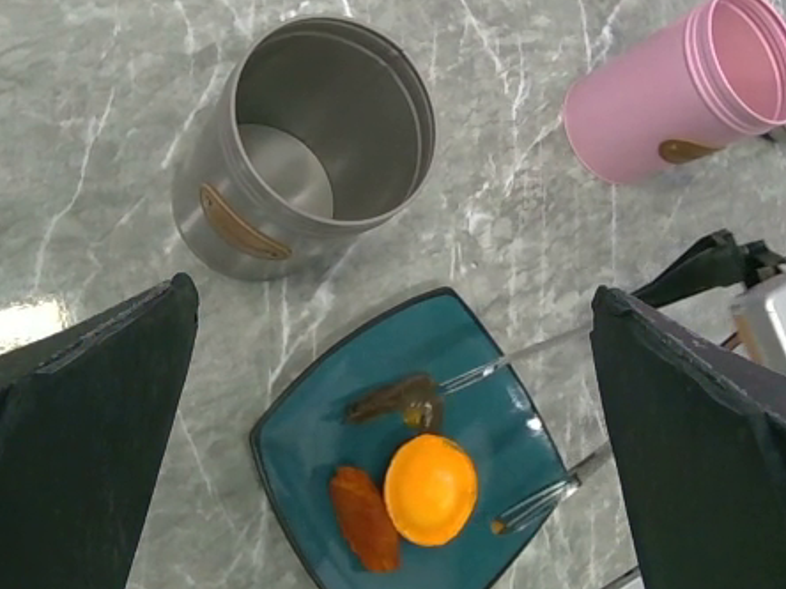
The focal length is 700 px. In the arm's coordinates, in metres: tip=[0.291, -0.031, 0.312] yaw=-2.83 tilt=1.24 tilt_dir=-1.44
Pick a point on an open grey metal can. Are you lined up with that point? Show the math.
Open grey metal can: pixel (307, 142)
Going straight down, the gripper lands at: (176, 388)
Gap right in the image ≈ 0.062 m
Gap up in the image ≈ 0.161 m
Image right, in the arm's axes = (cos(yaw), sin(yaw)) = (cos(-2.83), sin(-2.83)) = (-0.952, -0.307)
Image up, in the arm's axes = (-sin(yaw), cos(yaw)) = (0.307, -0.952)
Move = gap right * image right + gap up * image up = 0.062 * (-0.952, -0.307) + 0.161 * (0.307, -0.952) = (-0.010, -0.172) m
Target = tip + move = (0.291, -0.031) + (-0.010, -0.172) = (0.281, -0.203) m
Distance to move = sqrt((-0.010)^2 + (-0.172)^2) = 0.172 m
Lined up (within 0.02 m)? 0.172 >= 0.02, so no
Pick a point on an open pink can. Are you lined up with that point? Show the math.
Open pink can: pixel (684, 85)
Going straight down, the gripper lands at: (176, 388)
Gap right in the image ≈ 0.302 m
Gap up in the image ≈ 0.214 m
Image right, in the arm's axes = (cos(yaw), sin(yaw)) = (cos(-2.83), sin(-2.83)) = (-0.952, -0.307)
Image up, in the arm's axes = (-sin(yaw), cos(yaw)) = (0.307, -0.952)
Move = gap right * image right + gap up * image up = 0.302 * (-0.952, -0.307) + 0.214 * (0.307, -0.952) = (-0.222, -0.296) m
Target = tip + move = (0.291, -0.031) + (-0.222, -0.296) = (0.069, -0.327) m
Distance to move = sqrt((-0.222)^2 + (-0.296)^2) = 0.370 m
Lined up (within 0.02 m)? 0.370 >= 0.02, so no
